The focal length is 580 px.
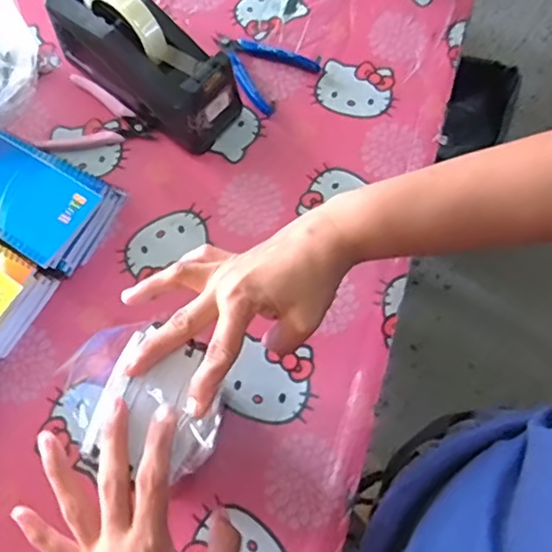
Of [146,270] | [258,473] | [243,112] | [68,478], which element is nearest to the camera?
[68,478]

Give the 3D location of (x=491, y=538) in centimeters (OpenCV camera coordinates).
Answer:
(9.4, 11.5, 28.6)

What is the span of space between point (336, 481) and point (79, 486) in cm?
21.7

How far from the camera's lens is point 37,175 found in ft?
1.662

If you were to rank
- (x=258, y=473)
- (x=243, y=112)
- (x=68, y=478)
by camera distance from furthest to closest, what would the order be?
(x=243, y=112) > (x=258, y=473) > (x=68, y=478)

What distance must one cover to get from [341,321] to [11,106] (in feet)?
1.278

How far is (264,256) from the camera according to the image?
14.48 inches

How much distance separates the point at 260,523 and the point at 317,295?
0.213 meters

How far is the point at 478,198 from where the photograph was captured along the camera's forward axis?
1.192ft

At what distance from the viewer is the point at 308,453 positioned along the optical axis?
0.492 meters

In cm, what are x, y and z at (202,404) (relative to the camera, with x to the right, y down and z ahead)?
(-4.6, 7.7, 35.8)

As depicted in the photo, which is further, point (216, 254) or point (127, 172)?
point (127, 172)

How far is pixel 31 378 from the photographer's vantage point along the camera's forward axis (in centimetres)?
49.4

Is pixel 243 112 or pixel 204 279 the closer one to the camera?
pixel 204 279

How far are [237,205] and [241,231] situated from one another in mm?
28

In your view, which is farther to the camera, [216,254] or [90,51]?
[90,51]

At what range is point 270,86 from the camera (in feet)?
2.009

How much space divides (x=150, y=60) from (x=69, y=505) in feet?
1.264

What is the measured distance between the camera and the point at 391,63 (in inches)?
24.91

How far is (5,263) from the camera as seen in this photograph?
482 mm

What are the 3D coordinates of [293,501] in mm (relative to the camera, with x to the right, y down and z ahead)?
(11, 174, 478)

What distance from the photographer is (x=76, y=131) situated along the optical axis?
573 millimetres

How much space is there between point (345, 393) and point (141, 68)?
348 millimetres
